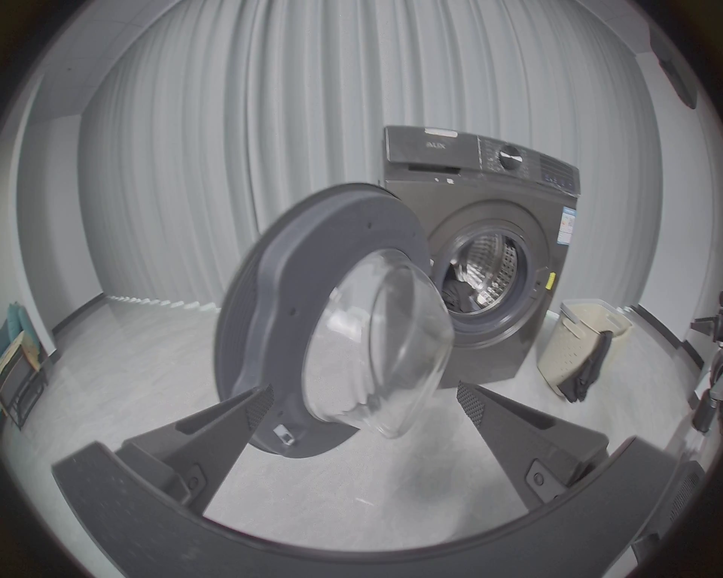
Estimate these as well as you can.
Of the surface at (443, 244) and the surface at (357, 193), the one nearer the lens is the surface at (357, 193).
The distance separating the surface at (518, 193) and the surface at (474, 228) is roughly 15.2 cm.
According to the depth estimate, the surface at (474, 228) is 43.7 cm from the camera.
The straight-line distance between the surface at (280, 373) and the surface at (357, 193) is 20.5 cm.
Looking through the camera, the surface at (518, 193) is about 37.6 cm away.
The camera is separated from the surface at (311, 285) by 17.8 cm.
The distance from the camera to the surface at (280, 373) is 17.1 cm.
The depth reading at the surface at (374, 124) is 74.2 cm.
